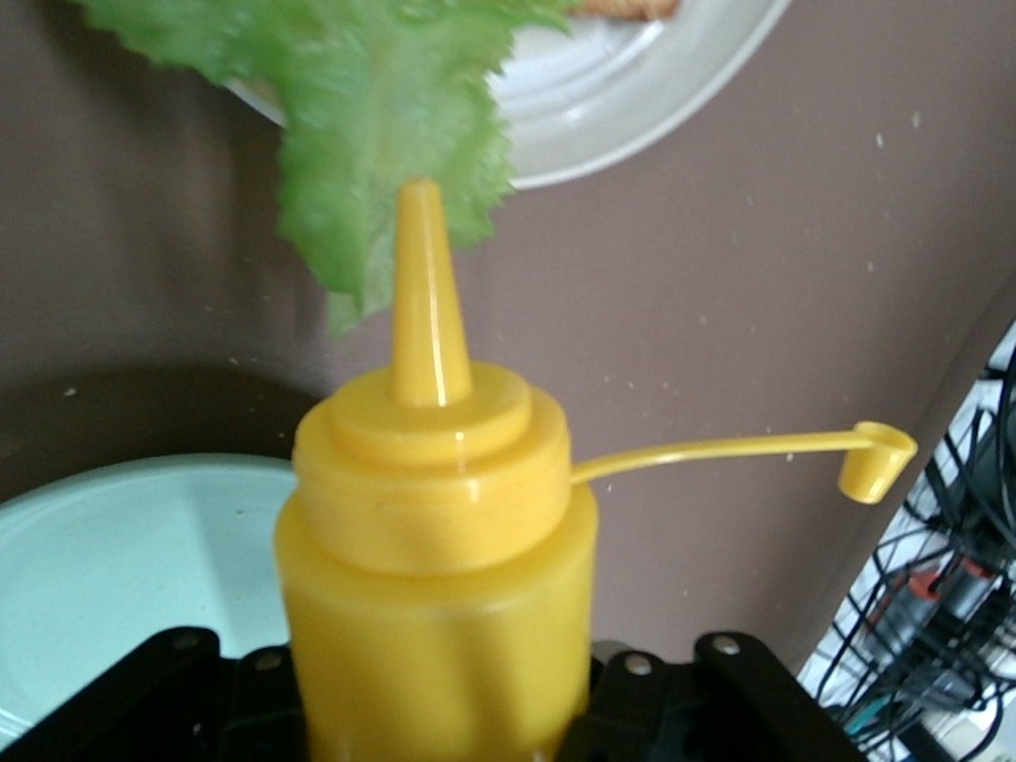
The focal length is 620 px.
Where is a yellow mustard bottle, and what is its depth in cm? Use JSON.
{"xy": [435, 532], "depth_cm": 7.5}
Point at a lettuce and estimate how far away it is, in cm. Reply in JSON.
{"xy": [378, 80], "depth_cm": 13.6}
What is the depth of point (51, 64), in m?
0.147
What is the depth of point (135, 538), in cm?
21.3
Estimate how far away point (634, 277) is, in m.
0.251
